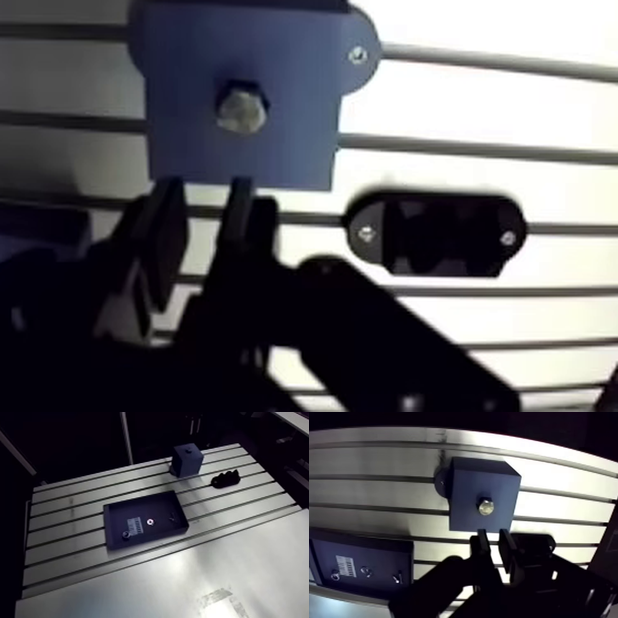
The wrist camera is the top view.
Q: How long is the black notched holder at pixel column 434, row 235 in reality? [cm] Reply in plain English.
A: The actual length of the black notched holder at pixel column 434, row 235 is close to 10.4 cm.
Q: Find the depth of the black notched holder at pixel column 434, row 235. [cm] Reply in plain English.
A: In camera coordinates, the black notched holder at pixel column 434, row 235 has a depth of 32.9 cm.
